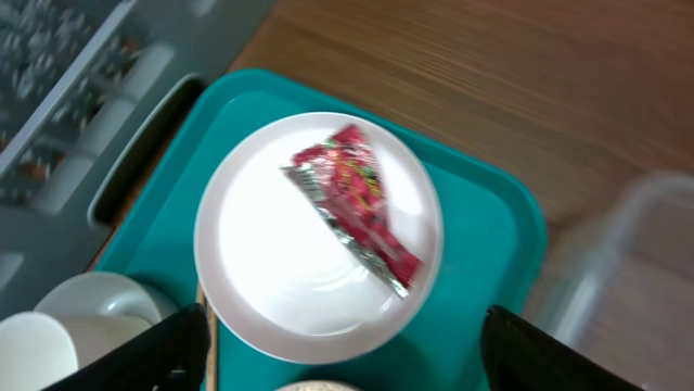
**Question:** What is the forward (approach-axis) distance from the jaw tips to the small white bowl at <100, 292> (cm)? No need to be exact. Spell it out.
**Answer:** thirteen centimetres

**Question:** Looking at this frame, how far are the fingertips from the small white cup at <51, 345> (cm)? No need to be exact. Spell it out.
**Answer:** twenty-one centimetres

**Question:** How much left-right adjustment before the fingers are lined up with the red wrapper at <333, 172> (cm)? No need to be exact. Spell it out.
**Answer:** one centimetre left

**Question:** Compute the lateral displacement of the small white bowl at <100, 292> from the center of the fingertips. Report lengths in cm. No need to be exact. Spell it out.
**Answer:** eighteen centimetres left

